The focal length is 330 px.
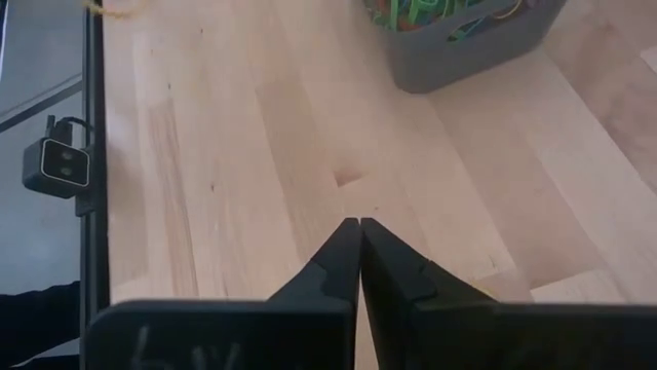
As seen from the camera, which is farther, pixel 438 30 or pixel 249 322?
pixel 438 30

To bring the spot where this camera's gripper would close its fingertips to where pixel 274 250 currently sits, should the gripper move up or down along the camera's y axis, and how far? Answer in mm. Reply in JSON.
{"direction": "down", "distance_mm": 34}

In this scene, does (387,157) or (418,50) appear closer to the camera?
(418,50)

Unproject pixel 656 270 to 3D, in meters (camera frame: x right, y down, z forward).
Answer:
(0.192, 0.051, 0.193)

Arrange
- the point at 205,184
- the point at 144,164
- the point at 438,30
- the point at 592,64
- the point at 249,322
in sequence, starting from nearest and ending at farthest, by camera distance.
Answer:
the point at 249,322 < the point at 438,30 < the point at 592,64 < the point at 205,184 < the point at 144,164

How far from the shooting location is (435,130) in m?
0.26

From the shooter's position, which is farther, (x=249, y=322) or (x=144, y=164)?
(x=144, y=164)

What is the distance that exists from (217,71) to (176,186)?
12.9 cm

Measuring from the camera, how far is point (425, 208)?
243 millimetres

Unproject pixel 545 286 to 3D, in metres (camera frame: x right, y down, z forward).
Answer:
(0.136, 0.064, 0.206)

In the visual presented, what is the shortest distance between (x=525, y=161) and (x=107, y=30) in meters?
0.51

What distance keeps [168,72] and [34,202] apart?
0.677 feet

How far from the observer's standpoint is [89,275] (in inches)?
12.17

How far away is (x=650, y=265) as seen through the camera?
195 mm

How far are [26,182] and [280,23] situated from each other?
28.6 cm

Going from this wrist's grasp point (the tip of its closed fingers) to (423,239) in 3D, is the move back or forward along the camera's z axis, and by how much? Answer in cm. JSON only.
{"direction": "forward", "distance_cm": 12.7}

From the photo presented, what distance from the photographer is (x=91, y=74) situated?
0.41 meters

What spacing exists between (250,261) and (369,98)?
0.553ft

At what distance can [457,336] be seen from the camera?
0.05 meters

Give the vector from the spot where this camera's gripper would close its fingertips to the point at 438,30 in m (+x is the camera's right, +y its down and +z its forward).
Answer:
(0.057, -0.112, 0.093)

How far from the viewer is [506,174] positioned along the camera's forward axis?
0.23 metres

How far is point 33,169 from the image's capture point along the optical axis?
0.989 ft

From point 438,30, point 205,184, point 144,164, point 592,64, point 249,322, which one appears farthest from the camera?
point 144,164

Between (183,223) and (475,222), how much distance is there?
0.798ft

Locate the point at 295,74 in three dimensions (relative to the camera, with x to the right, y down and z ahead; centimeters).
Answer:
(-3.1, -10.5, 31.9)

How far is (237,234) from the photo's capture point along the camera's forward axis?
0.920ft

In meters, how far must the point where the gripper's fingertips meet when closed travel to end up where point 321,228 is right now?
0.15
